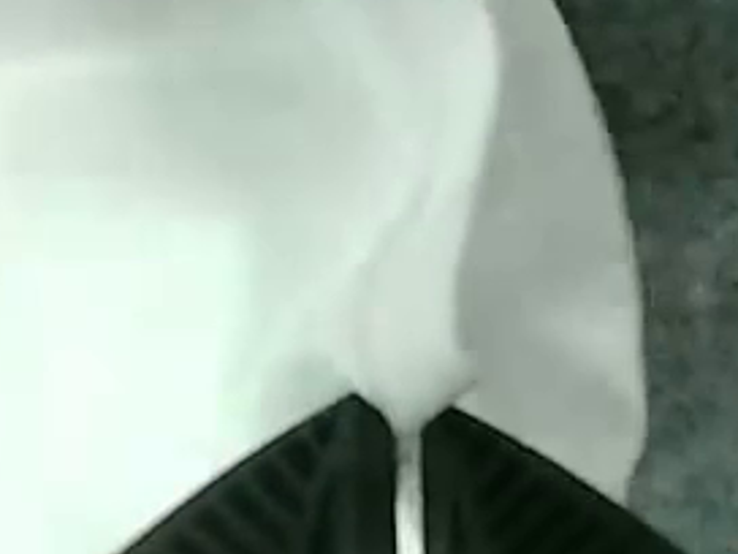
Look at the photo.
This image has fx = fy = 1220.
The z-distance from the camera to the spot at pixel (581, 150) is 131 millimetres.
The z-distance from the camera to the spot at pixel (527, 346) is 134 millimetres.
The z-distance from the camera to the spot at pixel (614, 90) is 135 millimetres.
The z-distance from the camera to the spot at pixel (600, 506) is 112 millimetres.
